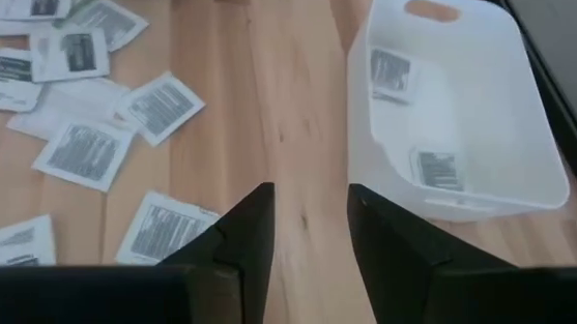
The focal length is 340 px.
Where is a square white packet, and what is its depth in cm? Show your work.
Location: (159, 107)
Opposite edges: (136, 125), (184, 84)
Span in the image = √((184 - 136)² + (125 - 84)²) = 63 px
Real span ≈ 5.4 cm
Distance from the camera = focal length × real span / span in the image = 340 × 5.4 / 63 = 29.1 cm
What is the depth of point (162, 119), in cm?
27.6
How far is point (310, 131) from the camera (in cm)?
30.3
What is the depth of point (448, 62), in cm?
35.6
